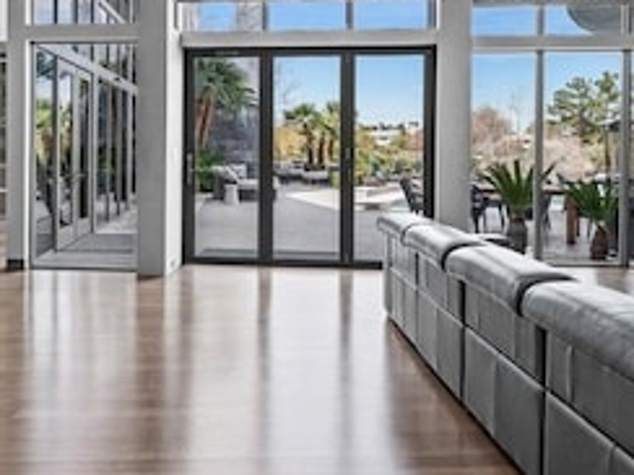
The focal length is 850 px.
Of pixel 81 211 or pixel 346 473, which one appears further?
pixel 81 211

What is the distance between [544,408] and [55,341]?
3064 mm

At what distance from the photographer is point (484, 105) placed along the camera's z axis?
8163 millimetres

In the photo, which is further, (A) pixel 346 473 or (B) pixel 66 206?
(B) pixel 66 206

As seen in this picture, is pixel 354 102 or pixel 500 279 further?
pixel 354 102

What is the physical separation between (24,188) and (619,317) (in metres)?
6.29

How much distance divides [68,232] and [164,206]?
1685mm

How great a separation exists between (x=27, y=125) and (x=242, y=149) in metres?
1.98

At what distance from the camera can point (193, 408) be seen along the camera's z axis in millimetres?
3703

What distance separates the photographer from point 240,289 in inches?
264

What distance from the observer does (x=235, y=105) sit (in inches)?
313

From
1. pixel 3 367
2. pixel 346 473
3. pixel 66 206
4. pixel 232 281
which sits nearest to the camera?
pixel 346 473

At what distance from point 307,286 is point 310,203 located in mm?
1353

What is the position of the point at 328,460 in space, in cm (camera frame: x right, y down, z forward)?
(3, 79, 315)

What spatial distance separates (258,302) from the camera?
6.16m

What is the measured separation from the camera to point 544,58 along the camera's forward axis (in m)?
8.11

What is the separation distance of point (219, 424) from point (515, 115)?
18.2 feet

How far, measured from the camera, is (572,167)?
8.27 meters

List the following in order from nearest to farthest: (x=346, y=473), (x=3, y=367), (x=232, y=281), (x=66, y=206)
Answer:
(x=346, y=473) → (x=3, y=367) → (x=232, y=281) → (x=66, y=206)

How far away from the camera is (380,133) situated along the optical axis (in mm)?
7893

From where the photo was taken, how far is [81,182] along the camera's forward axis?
344 inches

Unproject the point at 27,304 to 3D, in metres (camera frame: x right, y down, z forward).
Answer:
(-2.04, 0.47, 5.95)

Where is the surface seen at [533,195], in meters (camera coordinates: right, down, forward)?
(2.03, -0.41, 8.21)
